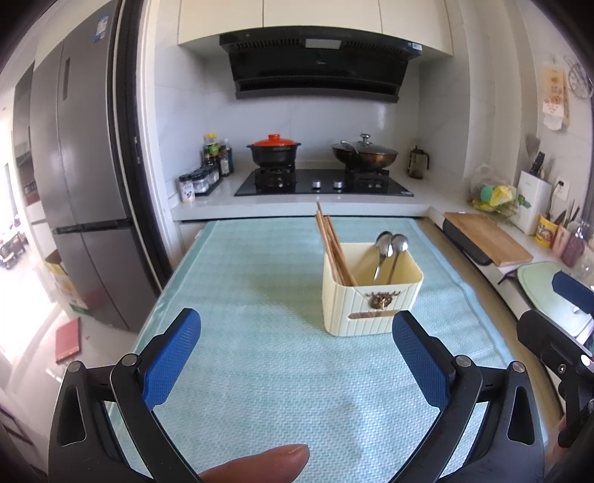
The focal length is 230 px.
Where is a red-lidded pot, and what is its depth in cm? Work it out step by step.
Pixel: (275, 151)
Edge pixels: (251, 152), (296, 148)
Size in pixels = √((296 - 251)² + (152 - 148)²) = 45 px
Physical size ≈ 20.0 cm
Distance from the camera = focal length · physical size / size in pixels = 230 · 20.0 / 45 = 102.2 cm
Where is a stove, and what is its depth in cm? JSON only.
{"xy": [277, 180], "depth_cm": 99.3}
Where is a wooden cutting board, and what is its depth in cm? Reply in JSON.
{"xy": [479, 229], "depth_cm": 57.7}
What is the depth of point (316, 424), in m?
0.26
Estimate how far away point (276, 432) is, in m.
0.24
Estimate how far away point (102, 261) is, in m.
0.87
